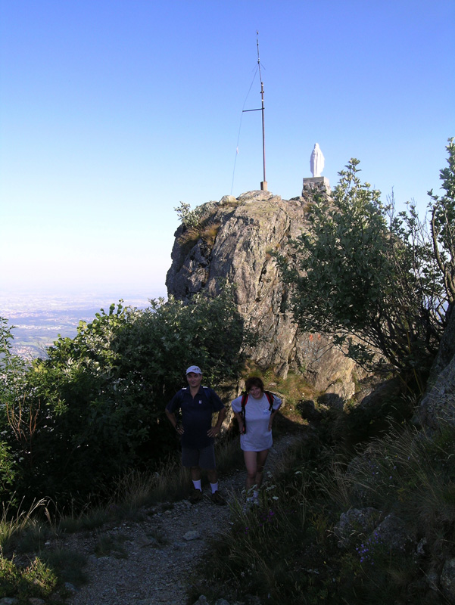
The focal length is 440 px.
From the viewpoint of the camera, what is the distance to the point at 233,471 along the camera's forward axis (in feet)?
30.2

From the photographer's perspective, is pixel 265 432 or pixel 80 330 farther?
pixel 80 330

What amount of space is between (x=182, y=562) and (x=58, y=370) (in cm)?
436

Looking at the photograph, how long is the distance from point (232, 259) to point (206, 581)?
11.3 metres

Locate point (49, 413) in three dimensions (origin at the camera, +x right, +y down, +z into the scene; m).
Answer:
(-3.25, 2.03, 8.12)

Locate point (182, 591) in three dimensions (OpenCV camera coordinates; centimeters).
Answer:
(-51, 328, 504)

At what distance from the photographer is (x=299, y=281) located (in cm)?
884

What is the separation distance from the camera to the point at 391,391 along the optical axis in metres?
8.55

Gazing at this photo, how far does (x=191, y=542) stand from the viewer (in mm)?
6332

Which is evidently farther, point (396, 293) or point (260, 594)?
point (396, 293)

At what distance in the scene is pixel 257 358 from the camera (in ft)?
44.3

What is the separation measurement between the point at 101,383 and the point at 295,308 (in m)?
4.17

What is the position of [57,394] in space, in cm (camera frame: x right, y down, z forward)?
(-312, 169, 819)

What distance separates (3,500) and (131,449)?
234cm

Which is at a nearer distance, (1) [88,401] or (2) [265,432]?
(2) [265,432]

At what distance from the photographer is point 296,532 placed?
530cm

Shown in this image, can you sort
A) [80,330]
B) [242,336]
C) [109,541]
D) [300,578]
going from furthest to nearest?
1. [242,336]
2. [80,330]
3. [109,541]
4. [300,578]

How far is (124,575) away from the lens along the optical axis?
17.9 ft

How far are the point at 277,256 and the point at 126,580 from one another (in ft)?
21.2

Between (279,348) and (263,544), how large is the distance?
8760 mm

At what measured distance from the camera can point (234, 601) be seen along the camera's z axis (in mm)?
4598

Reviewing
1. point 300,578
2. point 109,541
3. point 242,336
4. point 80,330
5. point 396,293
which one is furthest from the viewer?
point 242,336

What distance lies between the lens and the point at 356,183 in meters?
8.96
